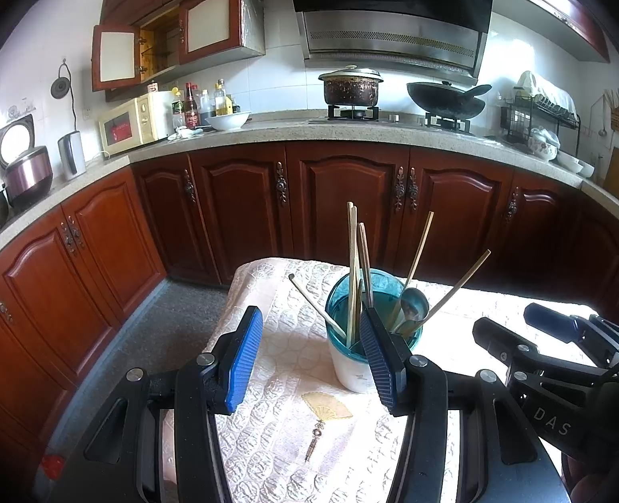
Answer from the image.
(1) Which would the camera see as farther away: the spot at pixel x=270, y=298 or the spot at pixel x=378, y=364?
Solution: the spot at pixel x=270, y=298
(2) what is distance of the spot at pixel x=474, y=215 to the camera
Solution: about 715 mm
(3) Depth to the spot at pixel x=283, y=248, please.
Solution: about 976 mm
(4) Is the spot at pixel x=139, y=284 farther from the camera than the spot at pixel x=262, y=155? (Y/N)
Solution: Y
(5) Estimate the distance that separates the spot at pixel x=283, y=248 and the spot at pixel x=139, y=284.
Solution: about 812 mm
